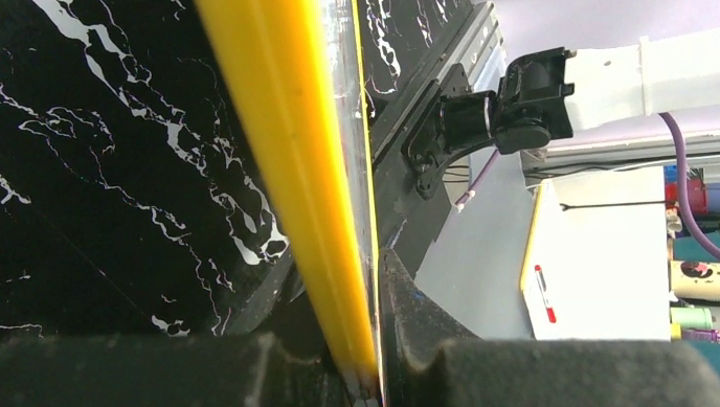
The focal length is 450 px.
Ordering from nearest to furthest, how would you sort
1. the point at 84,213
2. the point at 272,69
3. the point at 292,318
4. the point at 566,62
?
1. the point at 272,69
2. the point at 292,318
3. the point at 84,213
4. the point at 566,62

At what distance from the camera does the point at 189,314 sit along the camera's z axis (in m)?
0.254

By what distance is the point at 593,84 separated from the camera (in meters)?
0.396

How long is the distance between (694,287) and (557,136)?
264.7 centimetres

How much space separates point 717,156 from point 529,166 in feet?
0.916

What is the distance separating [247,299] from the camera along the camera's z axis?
28.7 centimetres

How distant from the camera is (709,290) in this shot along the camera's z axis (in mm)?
2385

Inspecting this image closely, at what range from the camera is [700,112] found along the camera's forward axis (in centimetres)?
65.2

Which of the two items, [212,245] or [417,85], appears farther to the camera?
[417,85]

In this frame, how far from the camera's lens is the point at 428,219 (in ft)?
1.608

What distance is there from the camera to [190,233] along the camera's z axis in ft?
0.843

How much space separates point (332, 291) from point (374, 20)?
0.408 m

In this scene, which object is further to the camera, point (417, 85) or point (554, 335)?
point (554, 335)

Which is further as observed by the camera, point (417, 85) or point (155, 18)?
point (417, 85)

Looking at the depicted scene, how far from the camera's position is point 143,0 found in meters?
0.240

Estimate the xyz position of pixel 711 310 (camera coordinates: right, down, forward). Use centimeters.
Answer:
(188.0, 57.3, 233.5)

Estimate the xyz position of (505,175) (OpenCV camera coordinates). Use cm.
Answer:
(23.7, -4.6, 72.8)

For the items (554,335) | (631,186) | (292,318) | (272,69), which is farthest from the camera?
(631,186)

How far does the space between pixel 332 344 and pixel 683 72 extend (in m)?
0.414

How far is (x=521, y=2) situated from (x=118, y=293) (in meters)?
0.679

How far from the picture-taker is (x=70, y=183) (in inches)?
8.16

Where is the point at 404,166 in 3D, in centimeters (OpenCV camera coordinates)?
(4.5, -3.7, 45.7)

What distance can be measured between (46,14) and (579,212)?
338.2cm
